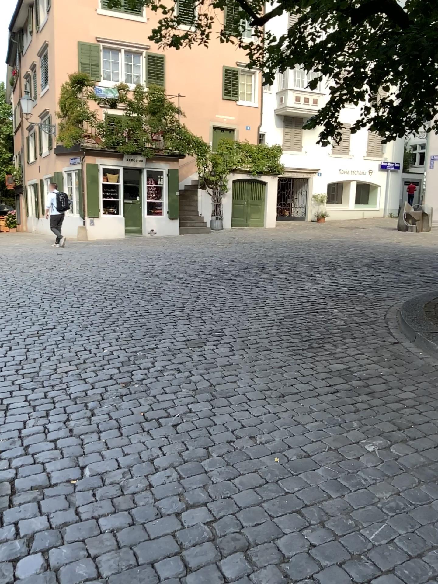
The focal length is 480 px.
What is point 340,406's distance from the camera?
3354 mm

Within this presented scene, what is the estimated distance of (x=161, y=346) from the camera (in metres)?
4.61

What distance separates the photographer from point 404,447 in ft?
9.15

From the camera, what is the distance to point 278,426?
10.0 feet

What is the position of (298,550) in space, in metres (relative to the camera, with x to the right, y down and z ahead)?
(0.32, 1.07, 1.99)

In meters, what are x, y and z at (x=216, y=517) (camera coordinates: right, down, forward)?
(-0.01, 1.03, 2.20)

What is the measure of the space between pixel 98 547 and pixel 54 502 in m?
0.43

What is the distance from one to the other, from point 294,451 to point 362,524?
0.65 m

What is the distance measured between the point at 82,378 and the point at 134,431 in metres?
1.05

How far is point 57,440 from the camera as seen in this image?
9.55 feet

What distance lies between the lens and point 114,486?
2455 millimetres

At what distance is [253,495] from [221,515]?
21 centimetres

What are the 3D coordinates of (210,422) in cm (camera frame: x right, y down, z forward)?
(-6, 85, 312)

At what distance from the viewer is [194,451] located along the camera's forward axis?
276cm

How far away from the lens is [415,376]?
391cm

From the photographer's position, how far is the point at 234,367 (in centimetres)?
409
